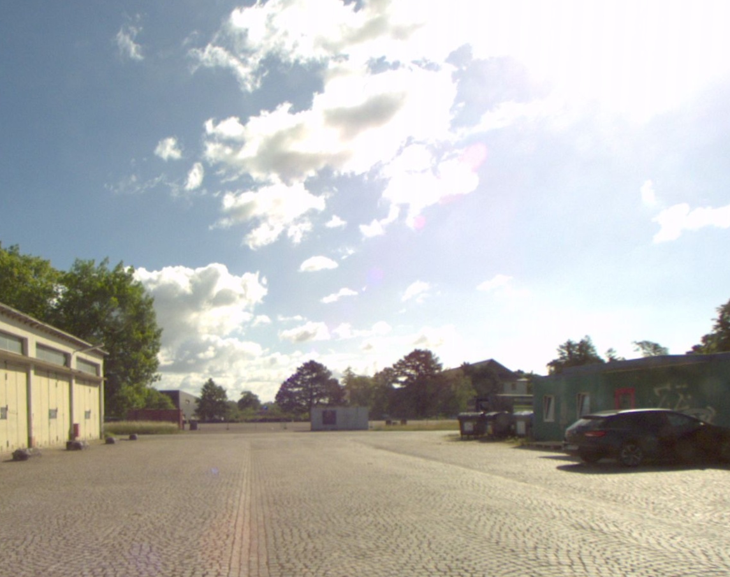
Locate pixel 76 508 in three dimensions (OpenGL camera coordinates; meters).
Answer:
(-5.01, -3.69, -8.84)

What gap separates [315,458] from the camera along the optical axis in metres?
19.5

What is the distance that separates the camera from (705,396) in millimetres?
19350

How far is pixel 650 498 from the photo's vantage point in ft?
37.1

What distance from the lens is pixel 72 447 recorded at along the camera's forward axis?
22.2m

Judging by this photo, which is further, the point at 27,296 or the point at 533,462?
the point at 27,296

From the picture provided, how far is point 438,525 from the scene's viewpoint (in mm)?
8014

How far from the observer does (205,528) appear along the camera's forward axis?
7.67 m

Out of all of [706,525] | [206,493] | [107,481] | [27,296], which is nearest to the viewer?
[706,525]

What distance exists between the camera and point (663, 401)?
68.2 feet

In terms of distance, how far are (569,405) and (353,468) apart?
13000 millimetres

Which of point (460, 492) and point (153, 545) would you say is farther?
point (460, 492)

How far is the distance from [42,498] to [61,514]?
1.95m

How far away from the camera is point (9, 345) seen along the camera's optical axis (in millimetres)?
20923

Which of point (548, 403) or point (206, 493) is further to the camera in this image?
point (548, 403)

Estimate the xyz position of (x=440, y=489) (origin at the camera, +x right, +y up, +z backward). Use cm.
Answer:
(149, -410, -1185)

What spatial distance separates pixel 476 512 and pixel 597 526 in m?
1.71

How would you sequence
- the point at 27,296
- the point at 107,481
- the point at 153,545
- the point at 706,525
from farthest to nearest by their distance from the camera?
the point at 27,296 → the point at 107,481 → the point at 706,525 → the point at 153,545

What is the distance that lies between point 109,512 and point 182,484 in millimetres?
4086

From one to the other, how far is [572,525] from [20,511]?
8.63 m

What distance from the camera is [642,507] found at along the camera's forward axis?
10.5m

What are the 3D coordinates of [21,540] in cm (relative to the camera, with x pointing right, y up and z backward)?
(-442, -313, -632)

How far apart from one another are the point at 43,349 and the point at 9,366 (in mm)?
4230
